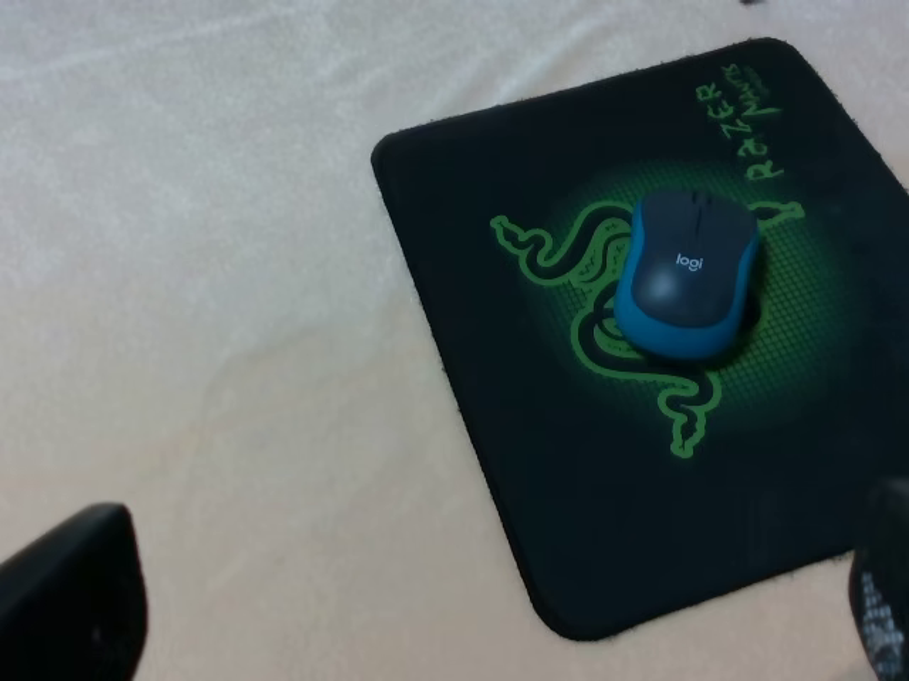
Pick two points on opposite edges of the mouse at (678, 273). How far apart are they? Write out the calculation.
Real size ≈ 5.3 cm
Endpoints: (625, 262), (747, 288)
Size in pixels = sqrt((747 - 625)^2 + (288 - 262)^2) = 125 px
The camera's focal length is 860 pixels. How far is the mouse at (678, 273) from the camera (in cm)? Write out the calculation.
Depth = focal length * real size / size in pixels = 860 * 5.3 / 125 = 36.5 cm
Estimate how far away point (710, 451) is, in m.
0.364
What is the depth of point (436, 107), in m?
0.474
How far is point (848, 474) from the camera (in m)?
0.359
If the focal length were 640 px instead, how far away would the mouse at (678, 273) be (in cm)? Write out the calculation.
Depth = focal length * real size / size in pixels = 640 * 5.3 / 125 = 27.1 cm
